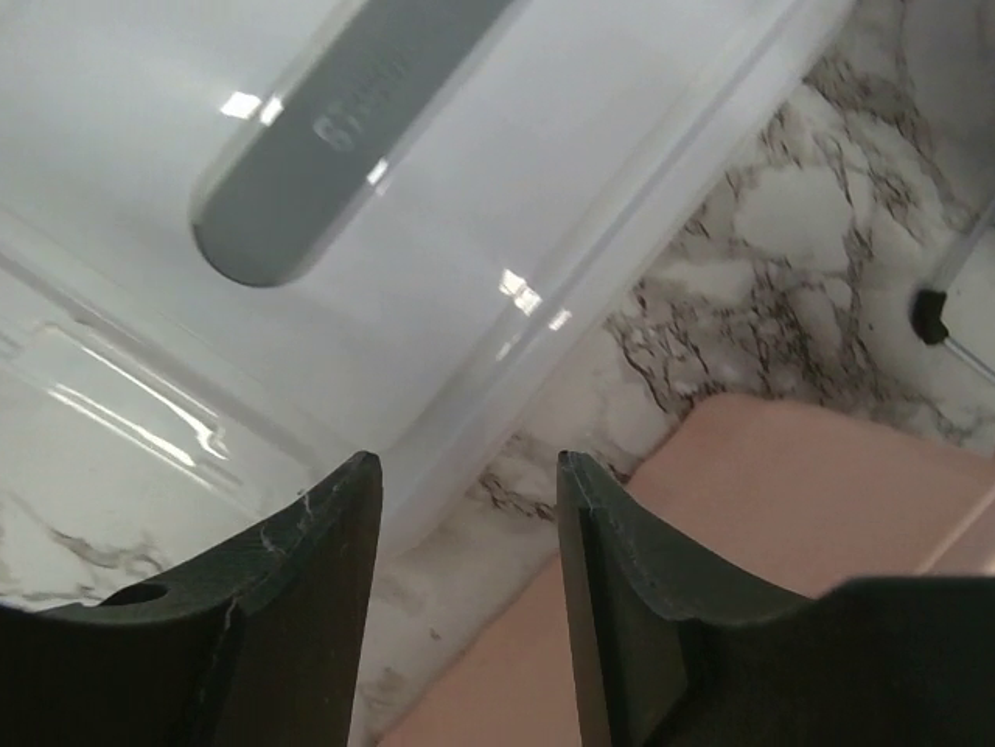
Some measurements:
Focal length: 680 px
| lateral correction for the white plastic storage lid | Left by 11 cm. |
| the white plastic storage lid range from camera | 19 cm. |
